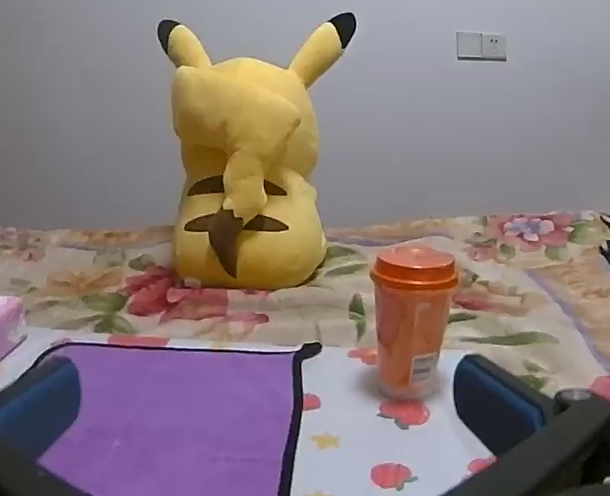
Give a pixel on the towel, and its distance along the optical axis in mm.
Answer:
(184, 416), 480 mm

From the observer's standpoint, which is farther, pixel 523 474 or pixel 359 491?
pixel 359 491

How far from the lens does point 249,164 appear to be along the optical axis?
0.781 metres

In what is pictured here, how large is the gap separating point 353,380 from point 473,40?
1.473 m

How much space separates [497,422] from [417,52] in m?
1.770

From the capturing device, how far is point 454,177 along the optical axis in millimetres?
1817

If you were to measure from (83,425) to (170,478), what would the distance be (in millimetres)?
111

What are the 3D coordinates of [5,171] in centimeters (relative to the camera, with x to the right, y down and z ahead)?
(-109.1, -27.6, 185.4)

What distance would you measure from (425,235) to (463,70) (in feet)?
2.977

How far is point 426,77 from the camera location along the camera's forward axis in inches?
68.18

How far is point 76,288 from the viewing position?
2.830 feet

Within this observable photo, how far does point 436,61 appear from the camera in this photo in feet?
5.634

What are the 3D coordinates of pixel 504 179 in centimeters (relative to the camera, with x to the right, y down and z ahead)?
(67.1, -22.5, 181.0)

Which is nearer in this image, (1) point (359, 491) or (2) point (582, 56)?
(1) point (359, 491)

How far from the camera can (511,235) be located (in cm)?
104.7

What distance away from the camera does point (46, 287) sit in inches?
33.95

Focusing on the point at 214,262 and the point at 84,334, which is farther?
the point at 214,262

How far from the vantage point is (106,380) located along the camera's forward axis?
1.766 feet
